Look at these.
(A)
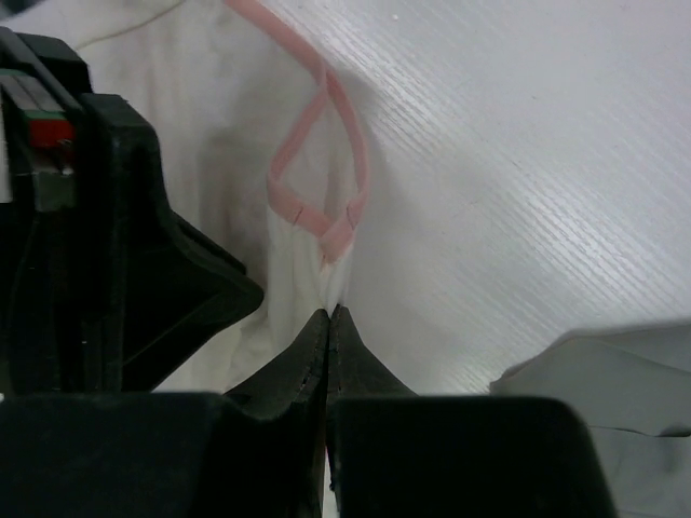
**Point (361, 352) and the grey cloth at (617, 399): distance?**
15.5 centimetres.

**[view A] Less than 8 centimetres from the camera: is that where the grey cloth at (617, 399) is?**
No.

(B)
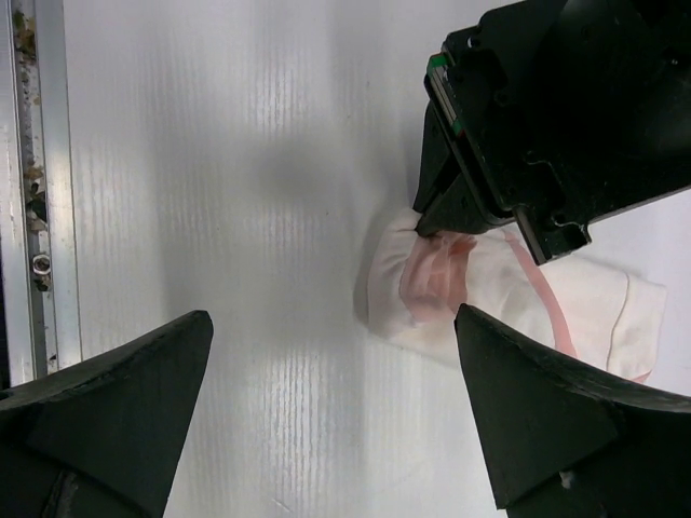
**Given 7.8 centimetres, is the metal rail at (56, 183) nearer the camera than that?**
No.

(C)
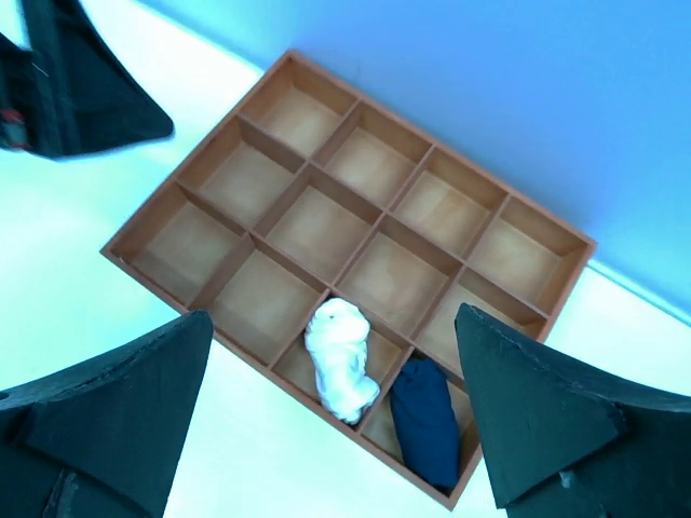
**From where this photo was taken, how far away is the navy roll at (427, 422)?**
32.9 centimetres.

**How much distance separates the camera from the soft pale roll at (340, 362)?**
34.3 centimetres.

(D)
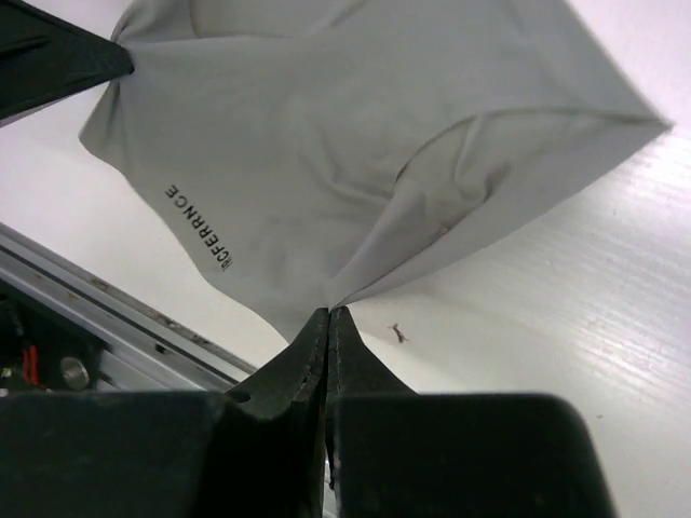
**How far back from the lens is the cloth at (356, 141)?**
23.8 centimetres.

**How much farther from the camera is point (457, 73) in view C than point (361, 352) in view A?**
23.2 centimetres.

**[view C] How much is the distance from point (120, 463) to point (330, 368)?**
25.7 centimetres.

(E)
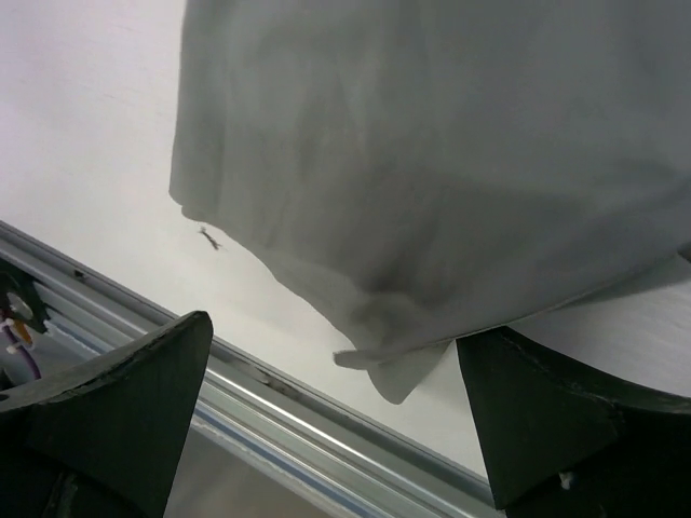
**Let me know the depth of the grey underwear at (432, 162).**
12.5 centimetres.

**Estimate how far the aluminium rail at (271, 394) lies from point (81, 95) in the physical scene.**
18.0 centimetres.

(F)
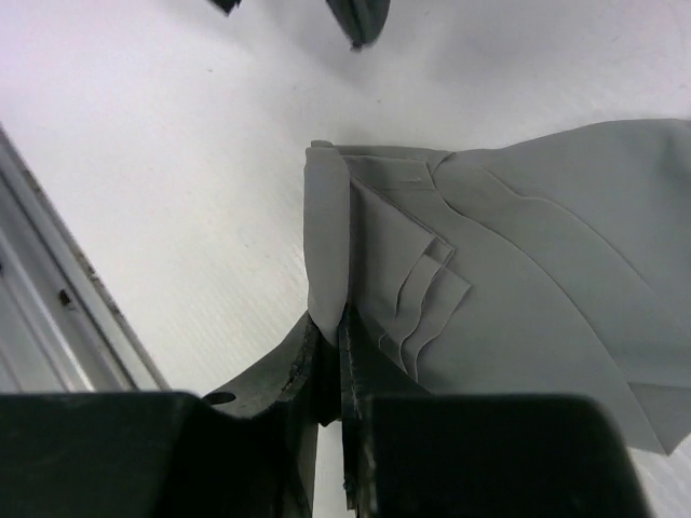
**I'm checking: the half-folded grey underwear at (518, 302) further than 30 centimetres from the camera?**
No.

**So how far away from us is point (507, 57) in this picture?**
14.3 centimetres.

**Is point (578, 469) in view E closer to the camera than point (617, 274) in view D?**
Yes.

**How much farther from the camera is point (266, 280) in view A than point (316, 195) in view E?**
6.6 centimetres.

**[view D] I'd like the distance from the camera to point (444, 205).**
22.9 centimetres.

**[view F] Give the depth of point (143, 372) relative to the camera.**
19.7 centimetres.

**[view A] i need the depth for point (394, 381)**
8.4 centimetres.

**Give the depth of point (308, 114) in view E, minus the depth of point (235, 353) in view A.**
-9.4 centimetres.

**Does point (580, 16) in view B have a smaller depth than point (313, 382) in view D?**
No.

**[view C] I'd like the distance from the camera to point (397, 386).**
34.4 centimetres.

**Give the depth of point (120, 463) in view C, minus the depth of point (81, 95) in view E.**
-10.3 centimetres.

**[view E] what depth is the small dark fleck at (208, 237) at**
20.1 centimetres.

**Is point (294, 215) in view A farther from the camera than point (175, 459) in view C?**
Yes.

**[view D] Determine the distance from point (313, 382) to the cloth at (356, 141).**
18.0 centimetres.

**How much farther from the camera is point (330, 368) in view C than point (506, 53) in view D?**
13.6 centimetres.

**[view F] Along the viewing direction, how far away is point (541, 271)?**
13.4 centimetres.

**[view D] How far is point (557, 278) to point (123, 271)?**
29.4 centimetres.

